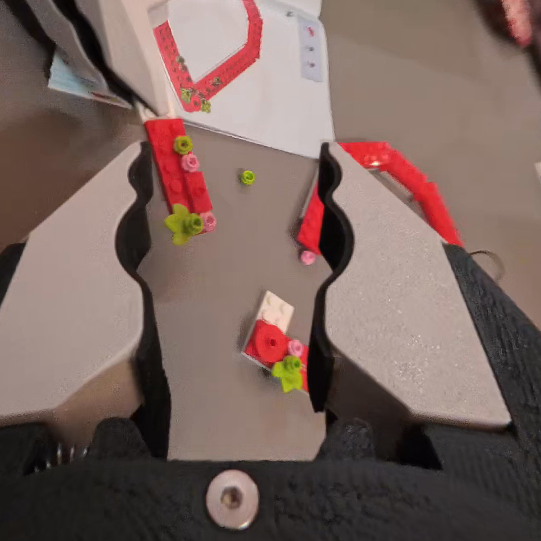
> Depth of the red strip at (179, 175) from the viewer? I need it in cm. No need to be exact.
17 cm.
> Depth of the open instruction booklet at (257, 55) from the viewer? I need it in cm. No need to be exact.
27 cm.
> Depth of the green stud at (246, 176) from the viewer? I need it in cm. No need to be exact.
24 cm.
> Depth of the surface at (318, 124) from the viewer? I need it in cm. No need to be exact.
28 cm.
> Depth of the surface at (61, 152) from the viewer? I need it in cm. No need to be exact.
19 cm.
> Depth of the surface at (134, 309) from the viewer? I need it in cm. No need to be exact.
8 cm.
